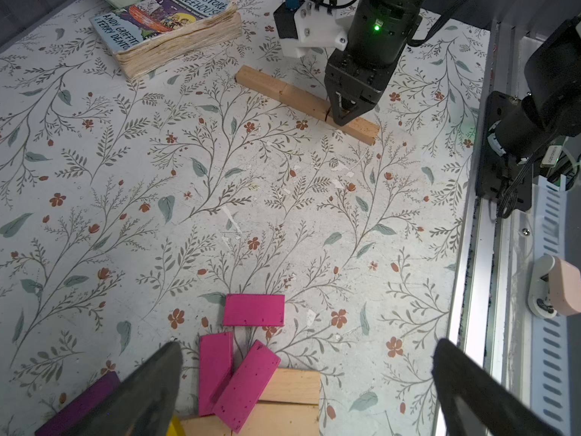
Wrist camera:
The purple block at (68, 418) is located 256 mm from the end effector's fingertips.
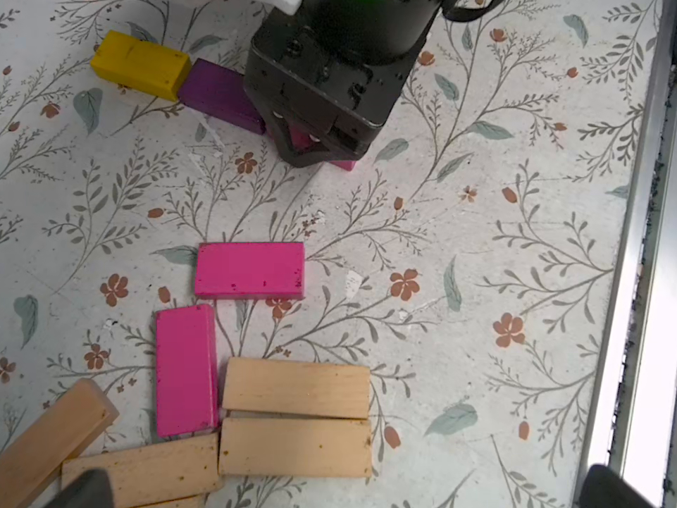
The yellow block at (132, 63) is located 294 mm from the end effector's fingertips.
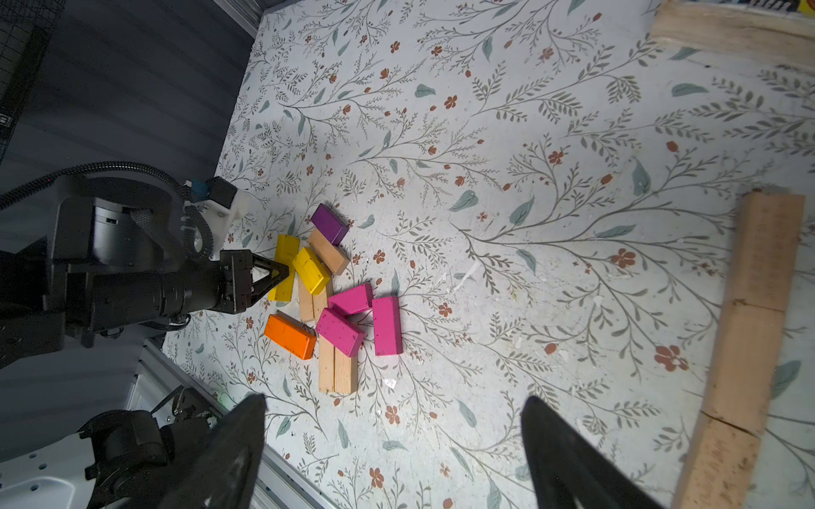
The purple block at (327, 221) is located 333 mm from the end effector's fingertips.
